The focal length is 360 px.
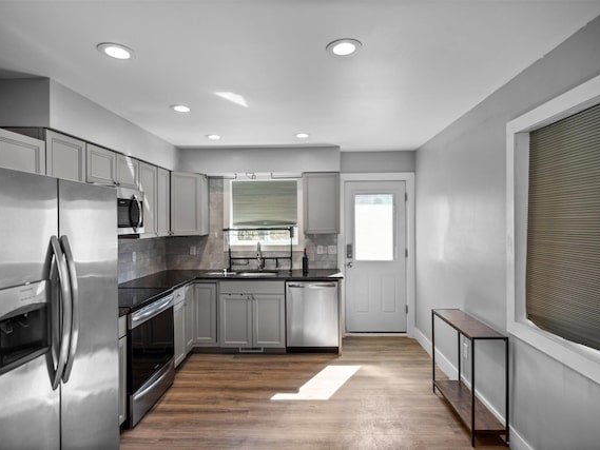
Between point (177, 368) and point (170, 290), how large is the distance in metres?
1.04

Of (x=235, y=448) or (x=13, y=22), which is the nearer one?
(x=13, y=22)

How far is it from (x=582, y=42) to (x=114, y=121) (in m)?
3.23

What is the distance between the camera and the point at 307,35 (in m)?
1.80

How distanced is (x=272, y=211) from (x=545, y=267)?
3.24m

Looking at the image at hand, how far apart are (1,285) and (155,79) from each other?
1580 mm

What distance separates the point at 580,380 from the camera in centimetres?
179

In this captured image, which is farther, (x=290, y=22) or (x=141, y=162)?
(x=141, y=162)

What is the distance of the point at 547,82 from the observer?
2033 millimetres

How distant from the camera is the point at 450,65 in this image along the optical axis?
2166 mm

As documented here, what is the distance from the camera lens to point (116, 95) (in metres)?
2.64

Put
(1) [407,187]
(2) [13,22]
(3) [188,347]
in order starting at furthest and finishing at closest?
(1) [407,187], (3) [188,347], (2) [13,22]

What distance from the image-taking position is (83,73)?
7.34 feet

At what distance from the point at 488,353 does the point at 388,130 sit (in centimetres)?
225

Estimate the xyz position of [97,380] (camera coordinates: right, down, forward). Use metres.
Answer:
(-1.04, 0.80, 1.84)

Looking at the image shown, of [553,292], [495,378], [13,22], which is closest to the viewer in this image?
[13,22]

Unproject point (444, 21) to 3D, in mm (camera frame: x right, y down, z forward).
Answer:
(676, -952, 1679)

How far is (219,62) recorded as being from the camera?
2.11 meters

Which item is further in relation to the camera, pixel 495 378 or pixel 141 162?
pixel 141 162

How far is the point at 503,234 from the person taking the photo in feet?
8.25

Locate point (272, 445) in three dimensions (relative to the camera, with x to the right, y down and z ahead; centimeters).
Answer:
(-19, 150, 244)

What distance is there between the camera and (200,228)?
178 inches

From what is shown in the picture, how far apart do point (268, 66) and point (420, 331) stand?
3.77m
